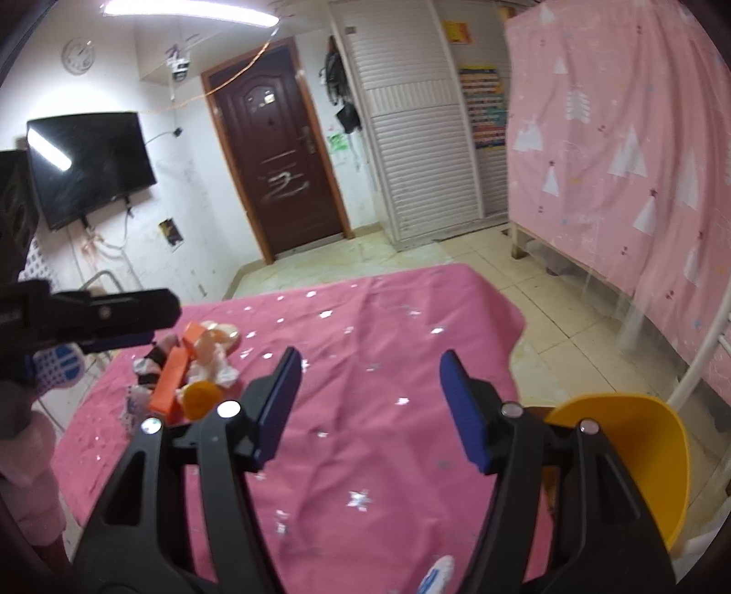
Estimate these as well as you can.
If I'm looking through this camera, how far away is the spot at (401, 68)? Round it. Use a full sentence.
The distance between the lens and the spot at (401, 68) is 149 cm.
If I'm looking through this camera, how far away is the spot at (312, 253)? Round it. Use a full sentence.
The distance between the lens and the spot at (312, 253) is 261 cm.
If I'm looking through this camera, how far away is the spot at (522, 273)? Round it. Use a full sentence.
The distance between the lens and the spot at (522, 273) is 150 cm.
If I'm looking through this camera, how far away is the spot at (321, 134)? Round it. Use a full sentence.
The distance between the lens and the spot at (321, 134) is 218 cm.
If I'm looking through this camera, how far away is the spot at (235, 120)? Round it. Use a full sentence.
The distance between the lens and the spot at (235, 120) is 202 cm.
If I'm looking through this camera, how far away is the spot at (202, 414)? Round it. Use a full sentence.
The distance between the lens and the spot at (202, 414) is 19 cm.
Could you estimate how far the spot at (278, 116) is from the camera? Round it. Use a full sentence.
From the lens, the spot at (278, 116) is about 210 cm away.
